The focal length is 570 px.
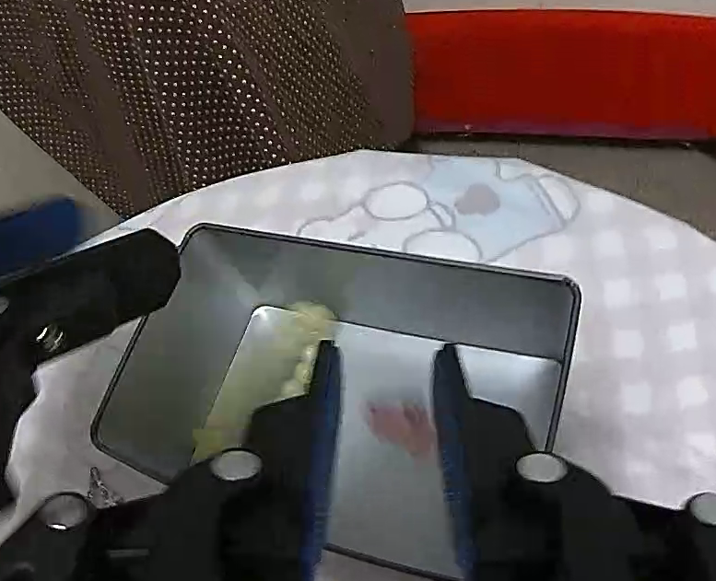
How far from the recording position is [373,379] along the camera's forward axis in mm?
230

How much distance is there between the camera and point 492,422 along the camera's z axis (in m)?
0.09

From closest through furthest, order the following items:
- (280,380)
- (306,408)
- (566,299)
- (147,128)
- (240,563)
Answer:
1. (240,563)
2. (306,408)
3. (566,299)
4. (280,380)
5. (147,128)

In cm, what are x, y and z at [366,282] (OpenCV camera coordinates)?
(0.3, -0.3, 20.2)

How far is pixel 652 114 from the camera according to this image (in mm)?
947

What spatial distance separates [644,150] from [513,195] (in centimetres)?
98.3

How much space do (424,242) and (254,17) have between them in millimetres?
427

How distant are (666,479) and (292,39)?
616 mm

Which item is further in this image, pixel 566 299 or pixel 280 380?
pixel 280 380

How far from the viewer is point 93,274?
0.10 meters

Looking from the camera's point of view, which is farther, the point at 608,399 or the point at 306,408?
the point at 608,399

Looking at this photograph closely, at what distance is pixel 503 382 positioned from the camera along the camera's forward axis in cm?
21.8

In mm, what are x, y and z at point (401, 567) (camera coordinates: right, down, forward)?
(14, 99, 184)

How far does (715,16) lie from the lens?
751 millimetres

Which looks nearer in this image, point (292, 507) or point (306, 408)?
point (292, 507)

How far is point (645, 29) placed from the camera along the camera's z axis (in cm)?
79.5

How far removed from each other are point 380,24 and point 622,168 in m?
0.58

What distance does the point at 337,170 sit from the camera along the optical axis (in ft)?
0.97

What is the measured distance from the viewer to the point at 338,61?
2.489 ft

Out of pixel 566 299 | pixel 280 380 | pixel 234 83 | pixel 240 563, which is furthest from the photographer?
pixel 234 83

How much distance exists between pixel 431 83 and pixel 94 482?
950 mm

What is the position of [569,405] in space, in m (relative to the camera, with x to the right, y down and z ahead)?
(0.080, 0.046, 0.207)

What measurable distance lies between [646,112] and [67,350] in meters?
1.10
